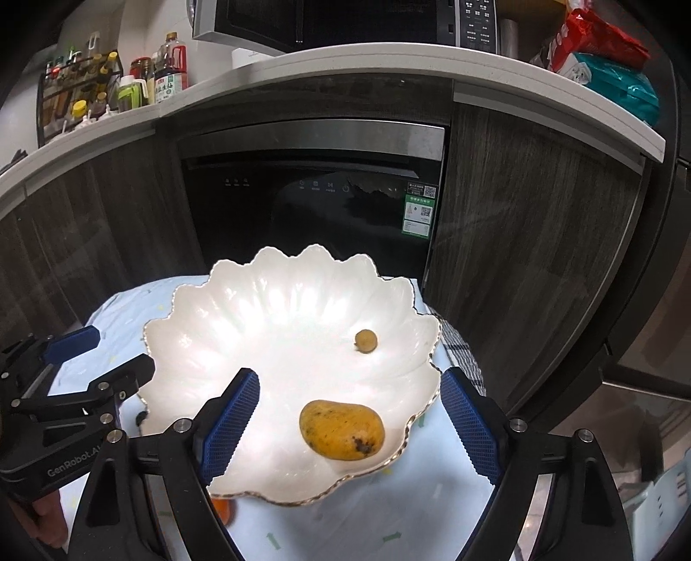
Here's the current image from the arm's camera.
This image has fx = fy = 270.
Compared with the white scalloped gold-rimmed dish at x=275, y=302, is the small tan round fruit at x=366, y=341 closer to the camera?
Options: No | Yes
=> Yes
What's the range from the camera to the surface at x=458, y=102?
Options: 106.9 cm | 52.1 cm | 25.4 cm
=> 25.4 cm
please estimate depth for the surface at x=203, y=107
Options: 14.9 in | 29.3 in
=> 14.9 in
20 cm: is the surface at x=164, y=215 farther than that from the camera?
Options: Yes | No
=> Yes
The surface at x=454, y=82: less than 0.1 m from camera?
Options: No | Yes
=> No
